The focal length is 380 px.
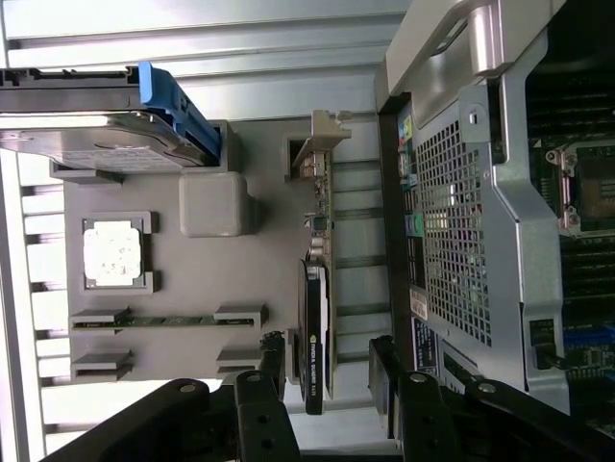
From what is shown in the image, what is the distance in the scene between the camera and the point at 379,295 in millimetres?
315

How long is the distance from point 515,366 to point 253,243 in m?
0.207

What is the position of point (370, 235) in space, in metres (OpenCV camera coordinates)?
(0.053, 0.000, 0.314)

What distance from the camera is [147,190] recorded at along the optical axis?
304mm

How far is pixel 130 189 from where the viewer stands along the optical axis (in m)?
0.304

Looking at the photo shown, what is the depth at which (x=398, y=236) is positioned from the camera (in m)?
0.296

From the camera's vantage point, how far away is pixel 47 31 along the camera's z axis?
0.309m

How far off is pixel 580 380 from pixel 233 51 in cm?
38.7

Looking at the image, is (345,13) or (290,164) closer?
(290,164)

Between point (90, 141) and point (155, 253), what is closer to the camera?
point (90, 141)

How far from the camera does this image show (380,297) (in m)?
0.315

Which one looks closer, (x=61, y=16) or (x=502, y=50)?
(x=502, y=50)

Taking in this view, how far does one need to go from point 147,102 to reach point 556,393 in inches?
7.78

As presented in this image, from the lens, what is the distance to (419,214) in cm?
26.2

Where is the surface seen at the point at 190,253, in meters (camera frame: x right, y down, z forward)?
(-0.094, 0.014, 0.307)

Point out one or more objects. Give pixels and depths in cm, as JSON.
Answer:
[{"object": "gpu", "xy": [315, 331], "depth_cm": 22.1}]

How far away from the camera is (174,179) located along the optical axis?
0.304 meters

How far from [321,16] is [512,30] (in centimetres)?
20.1
